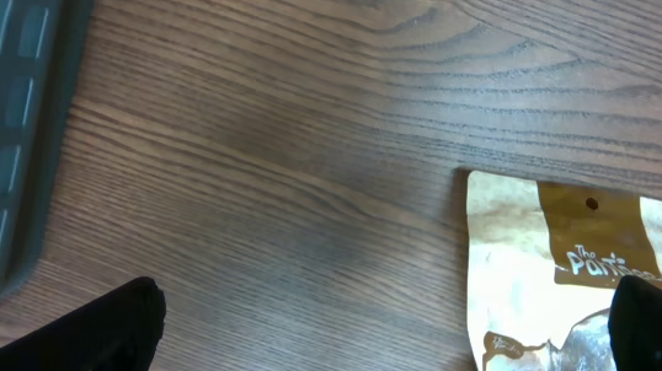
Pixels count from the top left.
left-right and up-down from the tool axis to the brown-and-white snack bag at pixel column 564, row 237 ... 11 centimetres to the right and 8 centimetres down
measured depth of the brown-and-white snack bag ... 24 centimetres
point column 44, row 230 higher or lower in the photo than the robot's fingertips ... higher
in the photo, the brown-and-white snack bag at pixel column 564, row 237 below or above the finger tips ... above
